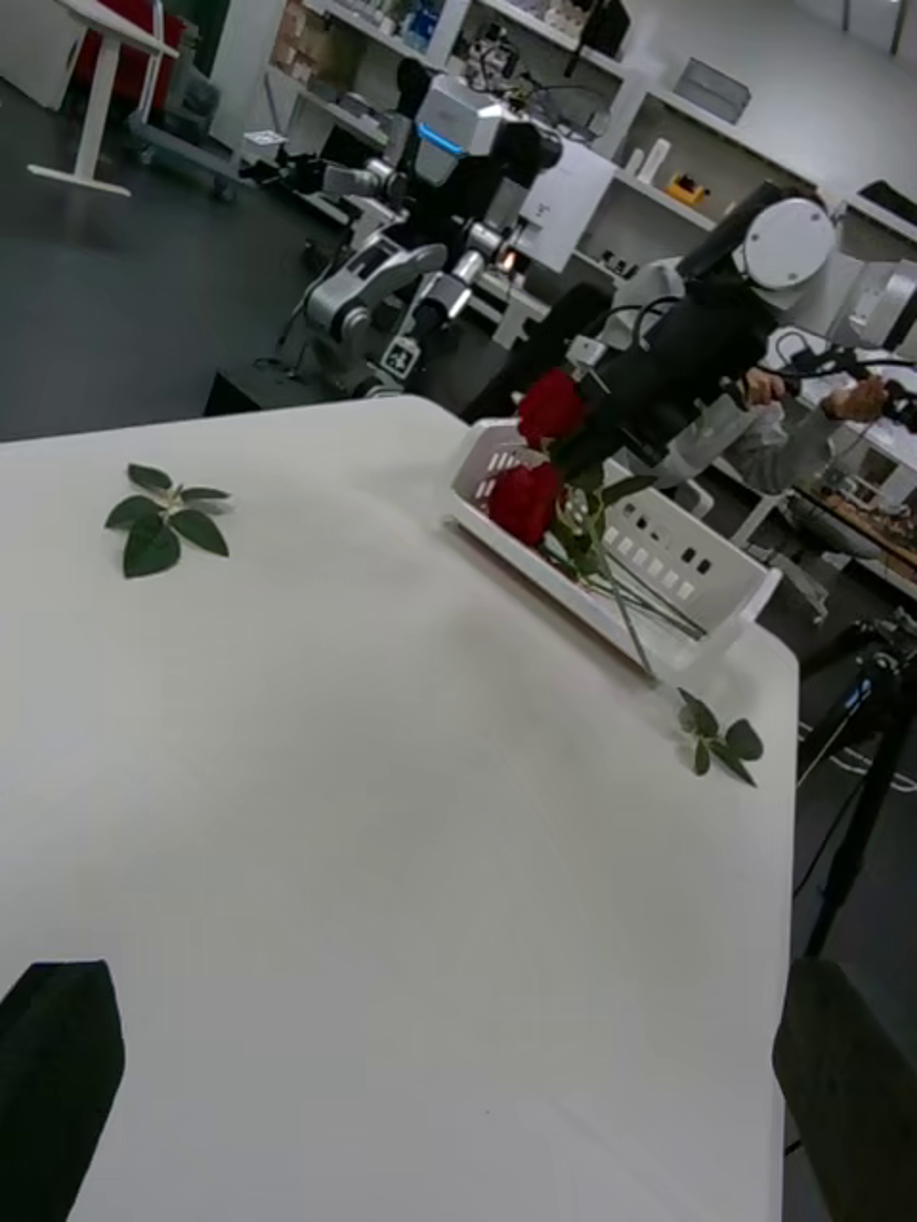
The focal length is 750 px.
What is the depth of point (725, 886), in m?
0.59
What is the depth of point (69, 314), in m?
2.71
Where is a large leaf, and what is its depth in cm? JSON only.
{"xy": [199, 527], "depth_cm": 62.4}
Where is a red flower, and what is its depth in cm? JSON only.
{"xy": [524, 503], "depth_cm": 84.7}
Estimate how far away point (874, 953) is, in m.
1.95
